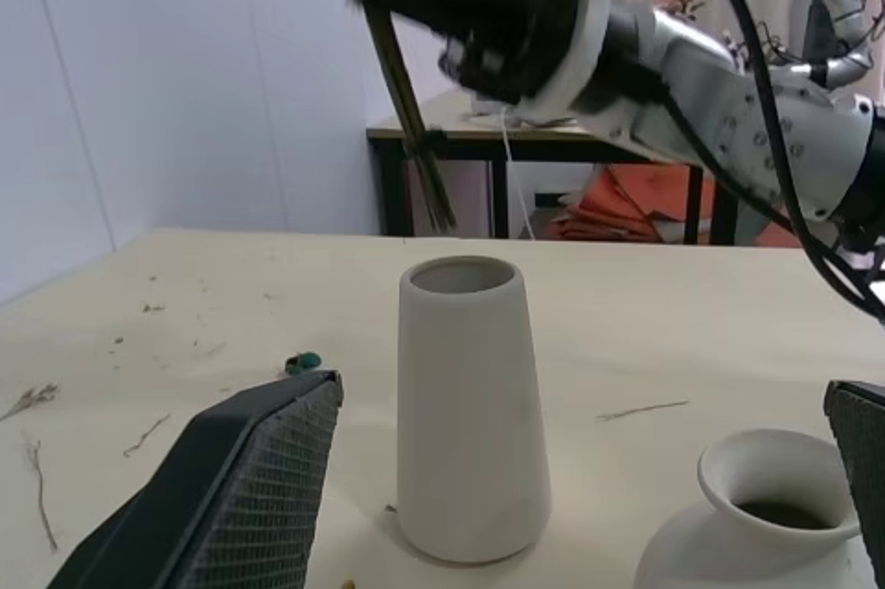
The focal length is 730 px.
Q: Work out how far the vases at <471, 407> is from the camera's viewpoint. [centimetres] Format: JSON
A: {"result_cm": 31.6}
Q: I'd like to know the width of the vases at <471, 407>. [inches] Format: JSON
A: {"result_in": 2.6}
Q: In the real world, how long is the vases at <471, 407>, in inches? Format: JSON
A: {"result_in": 5.8}
